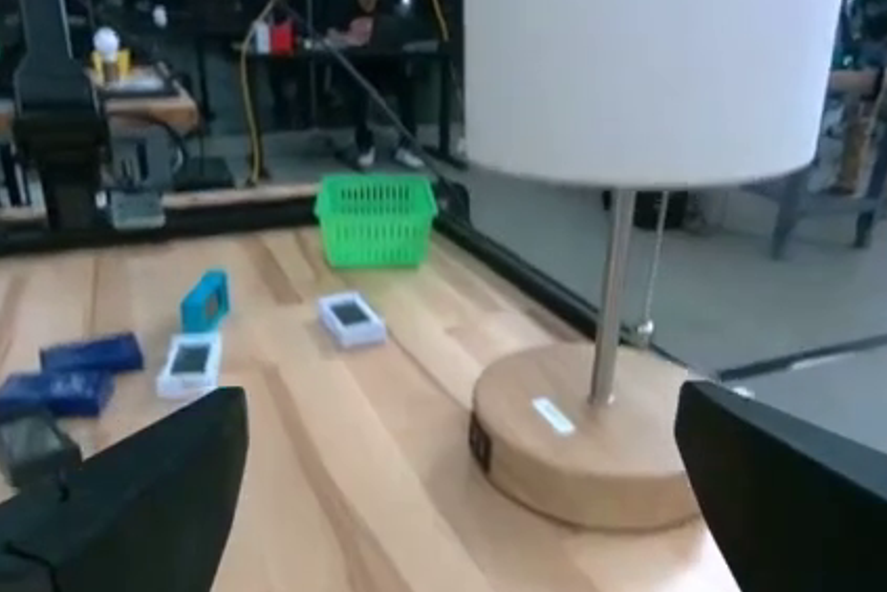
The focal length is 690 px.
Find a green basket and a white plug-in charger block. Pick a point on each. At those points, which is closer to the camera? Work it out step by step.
Green basket: pixel (384, 229), depth ≈ 62.9 cm
White plug-in charger block: pixel (351, 320), depth ≈ 51.9 cm
Comparison: 51.9 < 62.9
Closer to the camera: white plug-in charger block
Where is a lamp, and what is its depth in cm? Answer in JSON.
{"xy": [651, 61], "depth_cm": 24.0}
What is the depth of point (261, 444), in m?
0.394
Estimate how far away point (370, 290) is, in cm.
60.2
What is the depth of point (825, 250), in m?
3.305
